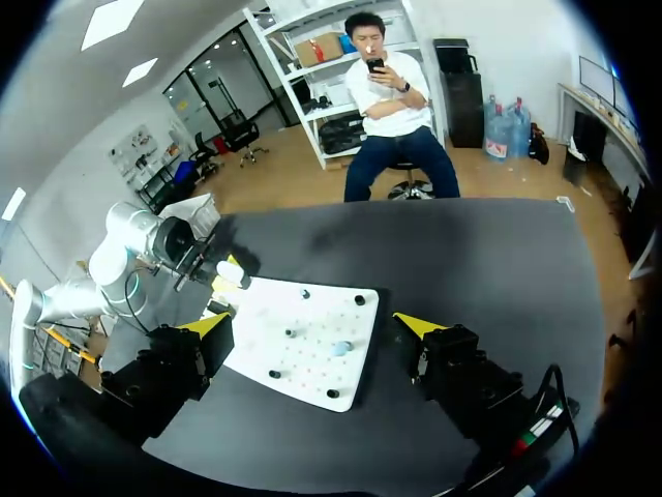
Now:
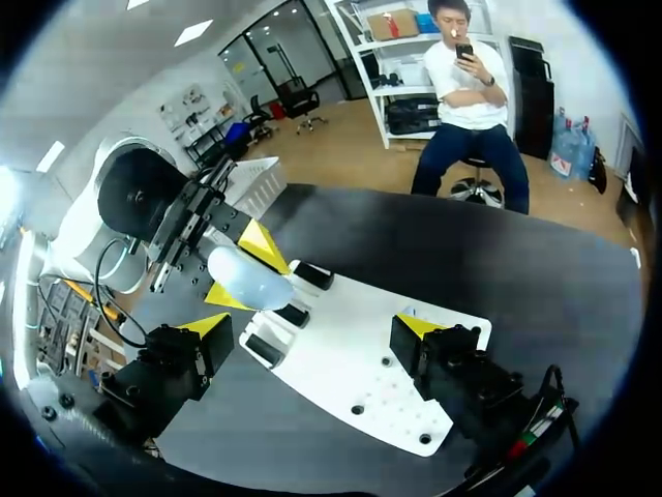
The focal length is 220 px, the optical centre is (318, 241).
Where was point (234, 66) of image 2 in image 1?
[178, 104]
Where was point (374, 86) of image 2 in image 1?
[306, 111]
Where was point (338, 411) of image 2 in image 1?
[264, 380]
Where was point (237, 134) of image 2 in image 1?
[185, 172]
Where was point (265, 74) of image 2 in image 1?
[207, 109]
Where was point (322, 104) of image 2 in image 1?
[261, 134]
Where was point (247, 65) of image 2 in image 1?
[191, 102]
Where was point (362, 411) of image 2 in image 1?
[281, 376]
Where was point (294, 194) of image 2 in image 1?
[227, 222]
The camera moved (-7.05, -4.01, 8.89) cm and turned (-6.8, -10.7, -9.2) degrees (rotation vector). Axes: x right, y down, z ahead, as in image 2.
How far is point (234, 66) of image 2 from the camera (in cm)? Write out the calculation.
In image 1: (178, 104)
Lens distortion: too large to triangulate
Estimated depth ≈ 325.3 cm
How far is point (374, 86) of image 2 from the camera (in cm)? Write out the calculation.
In image 1: (306, 111)
Lens distortion: too large to triangulate
Estimated depth ≈ 149.8 cm
